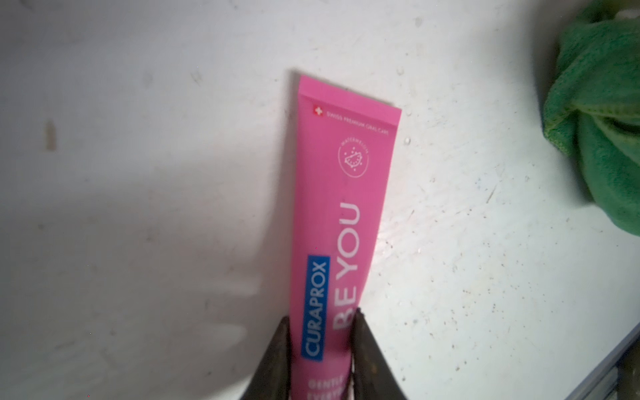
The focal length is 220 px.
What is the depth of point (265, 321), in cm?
9.2
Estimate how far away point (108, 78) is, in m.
0.065
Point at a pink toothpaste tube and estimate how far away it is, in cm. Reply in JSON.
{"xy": [346, 193], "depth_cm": 8.4}
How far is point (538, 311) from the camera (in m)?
0.158
